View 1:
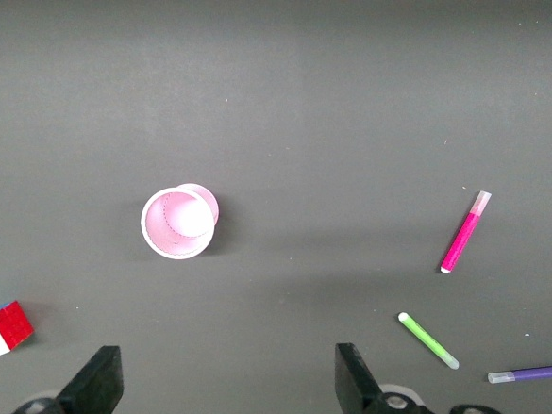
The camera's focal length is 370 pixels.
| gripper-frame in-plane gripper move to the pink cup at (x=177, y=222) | 4.1 inches left / 1.6 inches up. |
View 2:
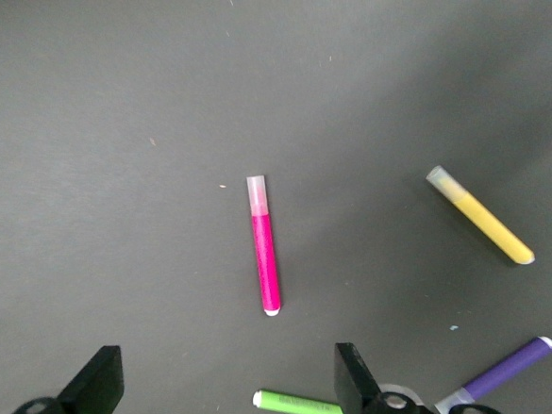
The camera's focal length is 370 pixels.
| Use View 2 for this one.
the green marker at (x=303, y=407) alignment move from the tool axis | 2.4 inches right / 5.3 inches down. |
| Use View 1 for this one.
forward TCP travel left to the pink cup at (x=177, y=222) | 15.1 inches. |
